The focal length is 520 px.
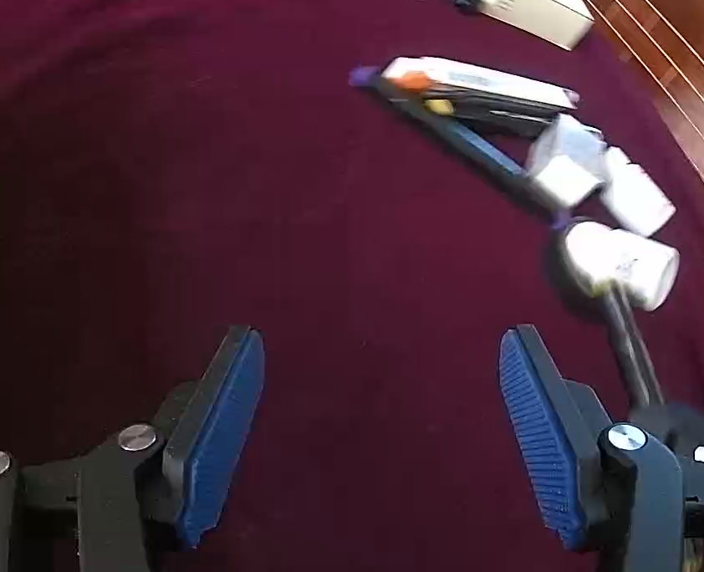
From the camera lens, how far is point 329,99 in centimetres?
27.0

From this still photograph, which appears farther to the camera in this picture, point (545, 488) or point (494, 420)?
point (494, 420)

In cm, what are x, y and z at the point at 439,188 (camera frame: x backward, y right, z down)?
(-26.9, 4.7, -5.2)

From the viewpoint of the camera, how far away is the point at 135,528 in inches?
2.44

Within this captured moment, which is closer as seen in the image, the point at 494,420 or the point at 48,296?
the point at 48,296

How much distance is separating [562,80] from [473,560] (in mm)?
377

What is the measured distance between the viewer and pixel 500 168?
279 mm

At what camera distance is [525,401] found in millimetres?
101

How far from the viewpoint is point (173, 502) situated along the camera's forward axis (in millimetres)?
72

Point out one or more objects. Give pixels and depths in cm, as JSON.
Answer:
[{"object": "dark pen", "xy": [459, 131], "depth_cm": 27.8}, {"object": "white bottles", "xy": [619, 260], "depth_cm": 24.9}, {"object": "maroon cloth", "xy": [124, 144], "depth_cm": 20.9}, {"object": "wooden cabinet", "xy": [669, 2], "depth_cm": 73.8}]

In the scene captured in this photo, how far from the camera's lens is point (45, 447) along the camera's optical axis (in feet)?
0.480

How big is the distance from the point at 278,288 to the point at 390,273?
54 millimetres

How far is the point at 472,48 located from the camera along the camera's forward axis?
35.4 centimetres

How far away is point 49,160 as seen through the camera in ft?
0.625

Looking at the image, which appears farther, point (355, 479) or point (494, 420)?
point (494, 420)

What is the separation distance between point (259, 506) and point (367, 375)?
0.069 meters

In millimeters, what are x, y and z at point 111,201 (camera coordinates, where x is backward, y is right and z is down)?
(-195, -101, -32)

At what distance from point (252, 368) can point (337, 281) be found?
111 millimetres
